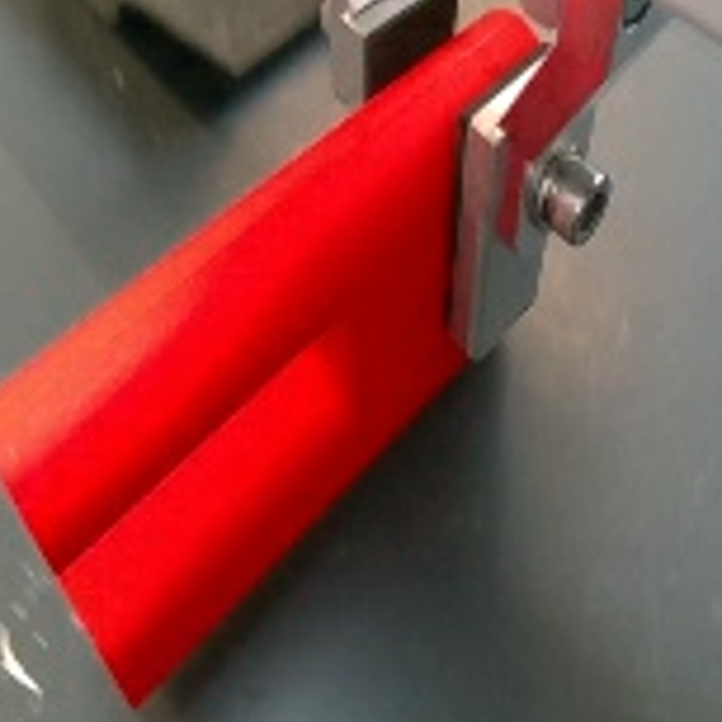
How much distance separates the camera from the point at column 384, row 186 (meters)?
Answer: About 0.118 m.
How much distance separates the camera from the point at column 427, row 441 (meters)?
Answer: About 0.159 m.
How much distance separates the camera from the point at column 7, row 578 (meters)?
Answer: About 0.153 m.
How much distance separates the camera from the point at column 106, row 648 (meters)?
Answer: About 0.114 m.
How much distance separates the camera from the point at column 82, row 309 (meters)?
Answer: About 0.186 m.
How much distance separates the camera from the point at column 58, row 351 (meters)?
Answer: About 0.104 m.
